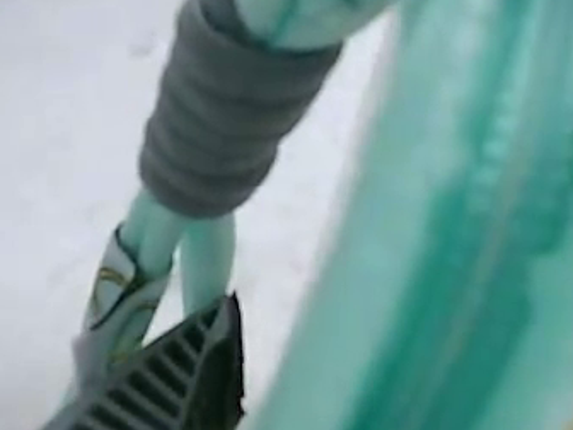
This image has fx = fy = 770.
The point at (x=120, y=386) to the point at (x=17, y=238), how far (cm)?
24.3 centimetres
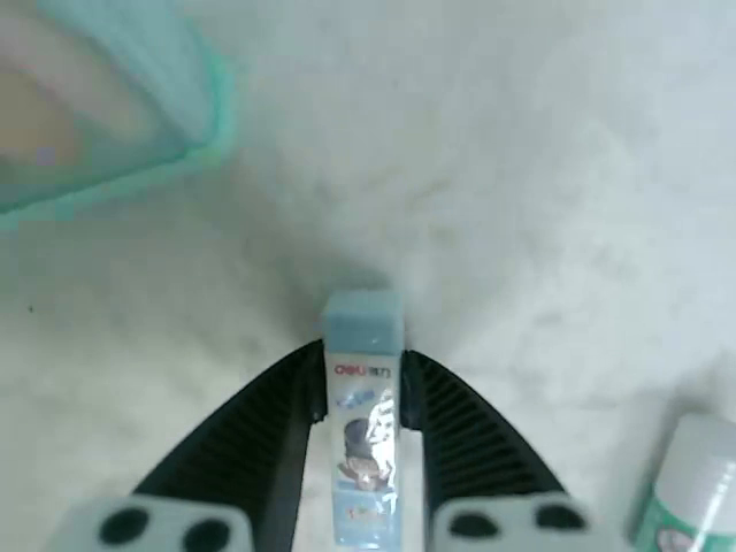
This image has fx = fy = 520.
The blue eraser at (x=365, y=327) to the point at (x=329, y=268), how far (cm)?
2.5 centimetres
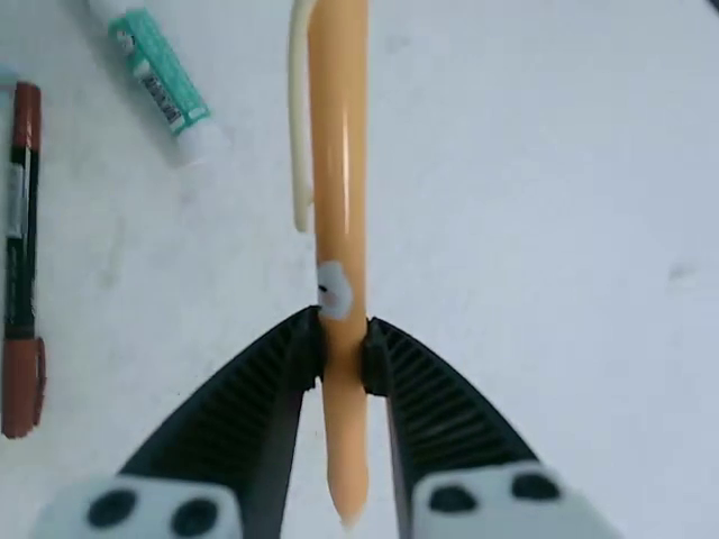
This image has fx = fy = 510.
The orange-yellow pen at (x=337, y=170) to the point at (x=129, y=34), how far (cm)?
17.1 centimetres
